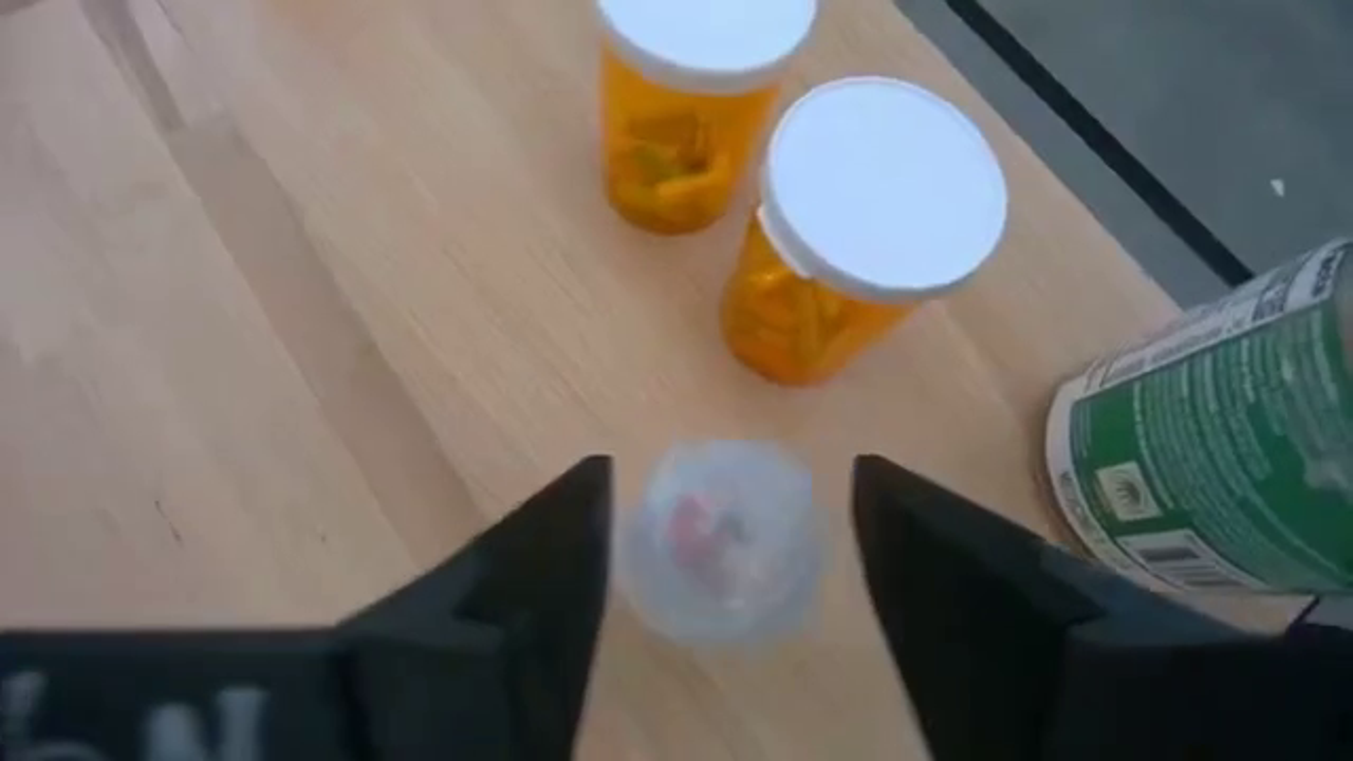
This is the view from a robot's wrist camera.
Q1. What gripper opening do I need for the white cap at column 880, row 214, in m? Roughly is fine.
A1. 0.04 m

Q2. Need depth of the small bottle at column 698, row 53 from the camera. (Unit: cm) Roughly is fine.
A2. 12 cm

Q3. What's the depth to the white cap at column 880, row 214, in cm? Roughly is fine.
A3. 12 cm

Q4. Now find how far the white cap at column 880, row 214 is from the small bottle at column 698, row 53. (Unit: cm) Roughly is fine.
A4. 4 cm

